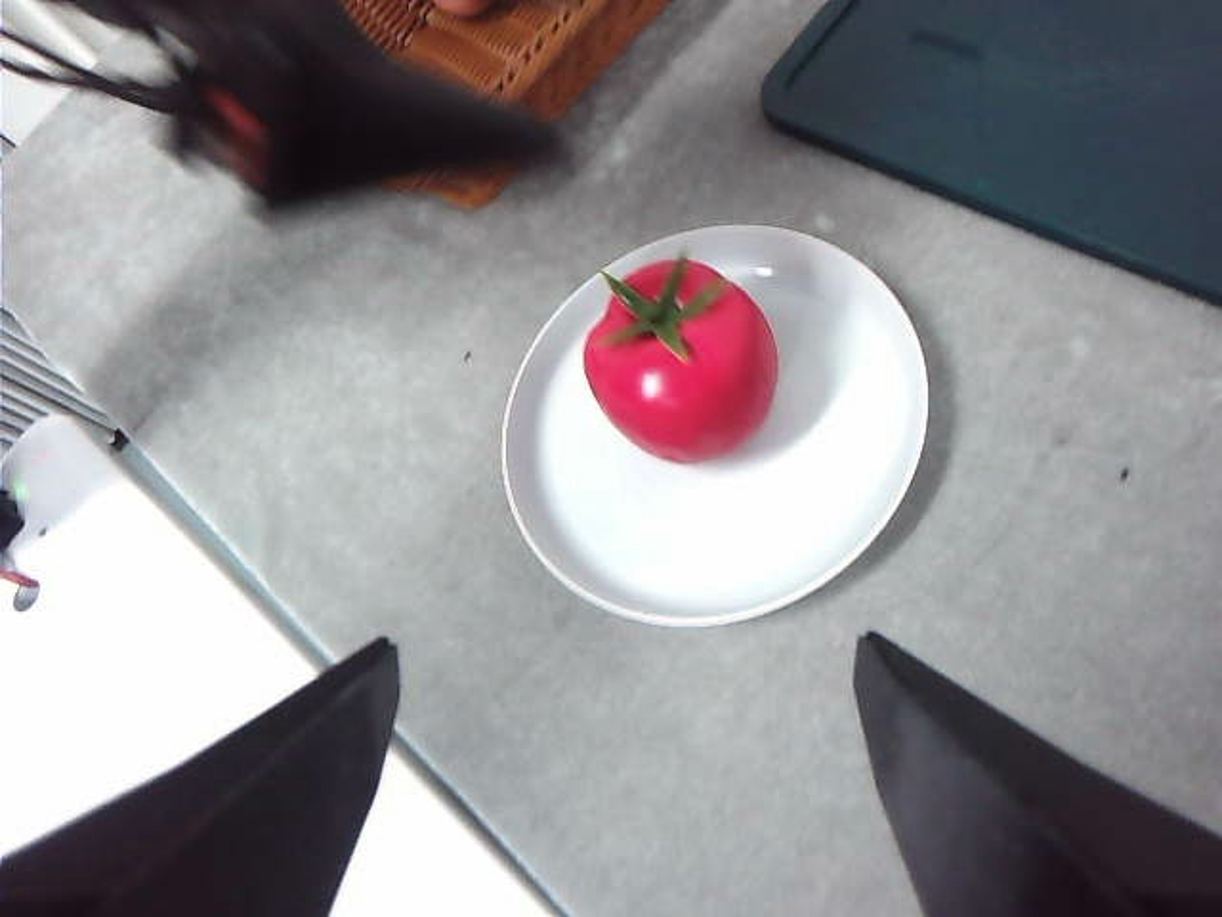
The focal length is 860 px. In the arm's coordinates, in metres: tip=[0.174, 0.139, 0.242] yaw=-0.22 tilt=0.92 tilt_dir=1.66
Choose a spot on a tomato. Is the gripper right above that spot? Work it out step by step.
Tomato: pixel (680, 352)
Where the gripper would land: (847, 818)
Error right in the picture ≈ -0.035 m
Error up in the picture ≈ 0.157 m
Picture right, in the arm's axes = (cos(yaw), sin(yaw)) = (cos(-0.22), sin(-0.22)) = (0.976, -0.218)
Picture up, in the arm's axes = (-sin(yaw), cos(yaw)) = (0.218, 0.976)
Move = error right × picture right + error up × picture up = -0.035 × (0.976, -0.218) + 0.157 × (0.218, 0.976) = (0.000, 0.161) m
Goal = tip + move = (0.174, 0.139) + (0.000, 0.161) = (0.174, 0.300) m
Distance to move = √(0.000² + 0.161²) = 0.161 m
Lined up (within 0.02 m)? 0.161 ≥ 0.02, so no
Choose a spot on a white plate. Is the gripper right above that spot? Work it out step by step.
White plate: pixel (722, 539)
Where the gripper would land: (847, 818)
Error right in the picture ≈ -0.038 m
Error up in the picture ≈ 0.107 m
Picture right, in the arm's axes = (cos(yaw), sin(yaw)) = (cos(-0.22), sin(-0.22)) = (0.976, -0.218)
Picture up, in the arm's axes = (-sin(yaw), cos(yaw)) = (0.218, 0.976)
Move = error right × picture right + error up × picture up = -0.038 × (0.976, -0.218) + 0.107 × (0.218, 0.976) = (-0.014, 0.113) m
Goal = tip + move = (0.174, 0.139) + (-0.014, 0.113) = (0.160, 0.252) m
Distance to move = √((-0.014)² + 0.113²) = 0.114 m
Lined up (within 0.02 m)? 0.114 ≥ 0.02, so no
